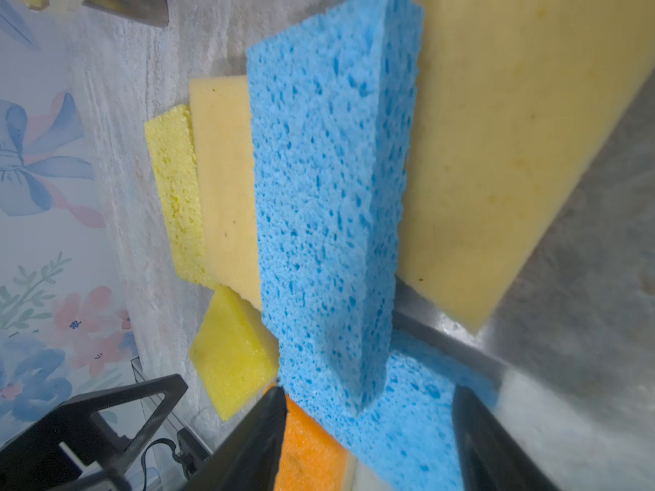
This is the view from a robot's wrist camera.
<question>what sideways move puts the gripper in line with the blue sponge at 398,435? Report lengths in centimetres.</question>
<answer>Measured sideways from the fingers, the position of the blue sponge at 398,435 is 1.5 centimeters right.</answer>
<question>remaining TCP advance to the blue sponge at 398,435? Report lengths in centimetres.</question>
<answer>Moving straight along its axis, the tool tip reaches the level of the blue sponge at 398,435 after 1.5 centimeters.</answer>
<question>What's the fingertip-to-target distance if the target is the orange-backed yellow sponge at 317,464? Report lengths in centimetres.</question>
<answer>Measured at the fingertips, my distance to the orange-backed yellow sponge at 317,464 is 10.3 centimeters.</answer>
<question>For pointing straight at the blue sponge at 398,435, is the needed shift up or down in the camera frame?</question>
<answer>For the fingers to point right at the blue sponge at 398,435, the wrist-cam view says move down.</answer>
